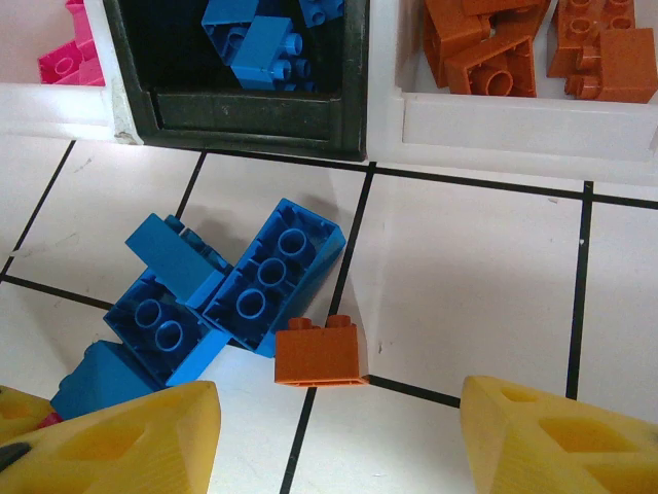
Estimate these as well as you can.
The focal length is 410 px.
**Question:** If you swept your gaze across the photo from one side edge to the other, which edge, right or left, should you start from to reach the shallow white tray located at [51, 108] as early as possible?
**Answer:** Left.

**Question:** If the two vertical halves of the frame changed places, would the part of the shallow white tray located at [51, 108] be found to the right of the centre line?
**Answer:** Yes.

